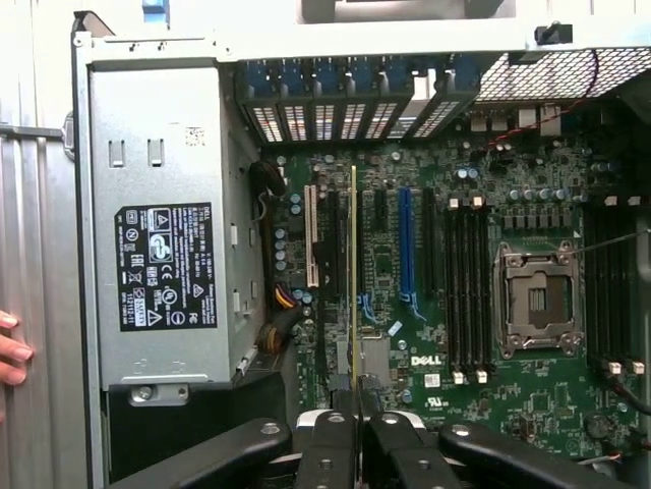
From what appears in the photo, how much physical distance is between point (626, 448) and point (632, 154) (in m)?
0.261

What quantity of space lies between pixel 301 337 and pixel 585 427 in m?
0.264

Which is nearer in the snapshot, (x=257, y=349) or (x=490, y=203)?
(x=257, y=349)

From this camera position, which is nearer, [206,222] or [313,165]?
[206,222]

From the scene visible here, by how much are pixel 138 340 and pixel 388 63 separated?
20.3 cm

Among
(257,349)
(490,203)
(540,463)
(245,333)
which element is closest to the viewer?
(540,463)

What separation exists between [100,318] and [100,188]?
6.6 centimetres

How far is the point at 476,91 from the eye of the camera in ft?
0.802

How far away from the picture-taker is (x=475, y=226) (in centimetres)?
34.8

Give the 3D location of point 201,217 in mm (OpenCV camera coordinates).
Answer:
(-63, -16, 205)

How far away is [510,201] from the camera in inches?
13.75

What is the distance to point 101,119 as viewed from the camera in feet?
0.666

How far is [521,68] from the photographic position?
25.7cm

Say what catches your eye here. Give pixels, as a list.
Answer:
- long thin green circuit-board ram (352, 285)

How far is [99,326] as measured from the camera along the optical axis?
0.669 feet

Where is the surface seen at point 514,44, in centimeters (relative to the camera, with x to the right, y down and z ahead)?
(9.6, -10.4, 20.1)

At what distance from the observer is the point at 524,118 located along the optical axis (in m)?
0.323

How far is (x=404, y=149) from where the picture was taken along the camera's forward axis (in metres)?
0.351
